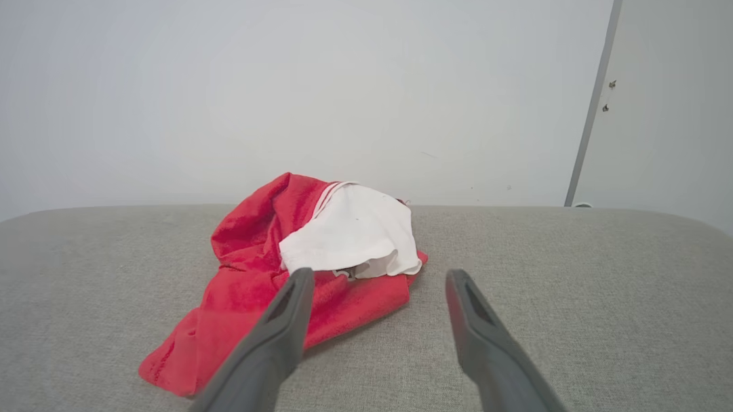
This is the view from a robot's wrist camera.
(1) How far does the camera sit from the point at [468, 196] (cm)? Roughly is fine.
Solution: approx. 62 cm
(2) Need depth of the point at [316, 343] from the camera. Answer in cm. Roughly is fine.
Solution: approx. 22 cm
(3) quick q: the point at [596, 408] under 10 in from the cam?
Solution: yes
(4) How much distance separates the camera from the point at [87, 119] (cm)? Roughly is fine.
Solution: approx. 65 cm
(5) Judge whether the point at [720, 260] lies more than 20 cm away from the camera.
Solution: yes
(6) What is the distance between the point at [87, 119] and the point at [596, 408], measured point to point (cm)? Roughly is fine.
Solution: approx. 86 cm
